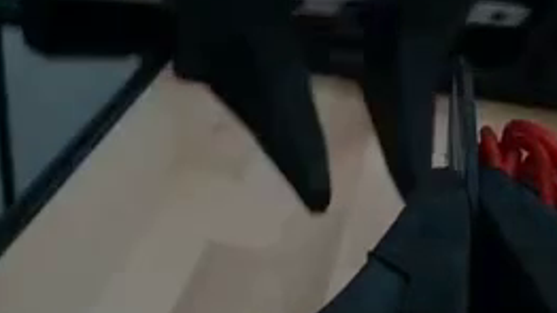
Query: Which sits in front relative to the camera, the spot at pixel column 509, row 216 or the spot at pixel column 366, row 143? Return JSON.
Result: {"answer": "spot at pixel column 509, row 216"}
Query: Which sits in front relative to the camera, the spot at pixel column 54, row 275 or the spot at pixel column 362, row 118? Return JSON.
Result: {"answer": "spot at pixel column 54, row 275"}
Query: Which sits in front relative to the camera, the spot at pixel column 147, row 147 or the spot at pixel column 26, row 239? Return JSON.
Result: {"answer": "spot at pixel column 26, row 239"}
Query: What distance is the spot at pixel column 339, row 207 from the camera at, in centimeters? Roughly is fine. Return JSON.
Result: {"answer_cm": 50}
